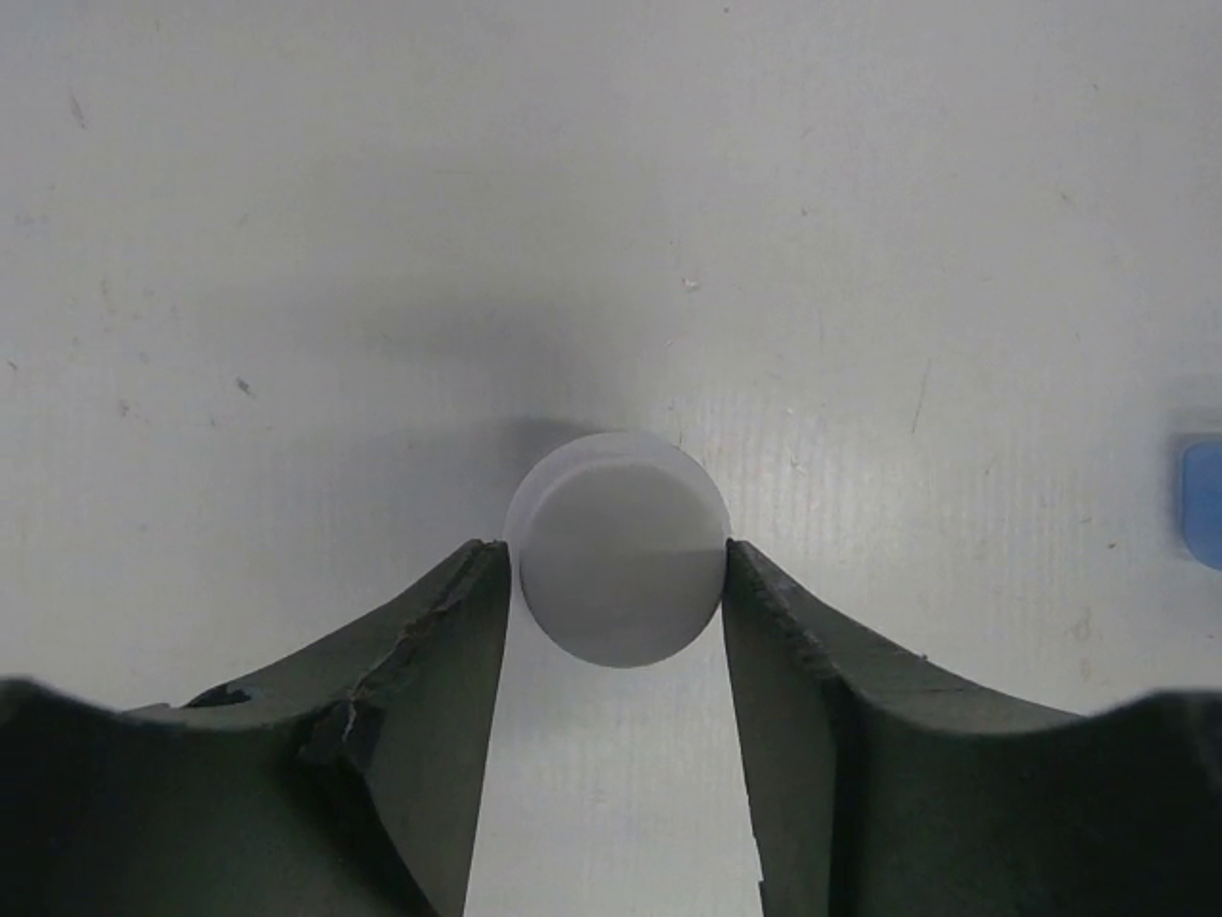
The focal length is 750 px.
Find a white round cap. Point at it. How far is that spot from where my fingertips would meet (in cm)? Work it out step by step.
Where the fingertips would meet: pixel (612, 557), depth ≈ 14.9 cm
White round cap: pixel (615, 535), depth ≈ 14.2 cm
Forward = object depth - fingertip depth = 14.2 - 14.9 = -0.7 cm
Right of the fingertips ≈ 0.1 cm
Down from the fingertips ≈ -0.5 cm
Total distance = √(forward² + right² + down²) = √((-0.7)² + 0.1² + (-0.5)²) = 0.9 cm
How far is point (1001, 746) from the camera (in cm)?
4.2
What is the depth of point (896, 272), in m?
0.227
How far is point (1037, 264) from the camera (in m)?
0.230
